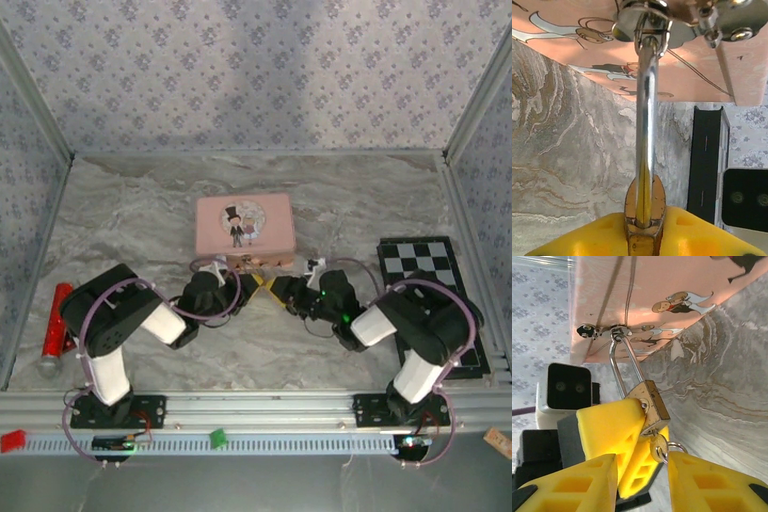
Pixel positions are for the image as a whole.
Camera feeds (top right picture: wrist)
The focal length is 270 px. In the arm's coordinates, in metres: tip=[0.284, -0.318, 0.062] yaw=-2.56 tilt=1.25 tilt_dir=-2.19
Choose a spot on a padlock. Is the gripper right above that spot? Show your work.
Padlock: at (644, 205)
Spot straight below the gripper: (536, 208)
Error right in the picture: about -0.020 m (as if seen from straight overhead; perspective puts the point's pixel right of the landing spot)
Error up in the picture: about 0.017 m
Picture right, in the arm's axes = (cos(yaw), sin(yaw)) = (cos(-2.56), sin(-2.56)) = (-0.836, -0.549)
Picture up, in the arm's axes = (-sin(yaw), cos(yaw)) = (0.549, -0.836)
Move = error right * picture right + error up * picture up = -0.020 * (-0.836, -0.549) + 0.017 * (0.549, -0.836) = (0.026, -0.003) m
Goal = tip + move = (0.284, -0.318) + (0.026, -0.003) = (0.310, -0.321) m
Length of the move = sqrt(0.026^2 + (-0.003)^2) = 0.026 m
Lined up (within 0.02 m)? 0.026 >= 0.02, so no
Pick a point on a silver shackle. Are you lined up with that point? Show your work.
Silver shackle: at (646, 113)
Spot straight below the gripper: (536, 208)
Error right in the picture: about -0.027 m (as if seen from straight overhead; perspective puts the point's pixel right of the landing spot)
Error up in the picture: about 0.041 m
Picture right, in the arm's axes = (cos(yaw), sin(yaw)) = (cos(-2.56), sin(-2.56)) = (-0.836, -0.549)
Picture up, in the arm's axes = (-sin(yaw), cos(yaw)) = (0.549, -0.836)
Move = error right * picture right + error up * picture up = -0.027 * (-0.836, -0.549) + 0.041 * (0.549, -0.836) = (0.045, -0.019) m
Goal = tip + move = (0.284, -0.318) + (0.045, -0.019) = (0.329, -0.337) m
Length of the move = sqrt(0.045^2 + (-0.019)^2) = 0.049 m
Lined up (within 0.02 m)? 0.049 >= 0.02, so no
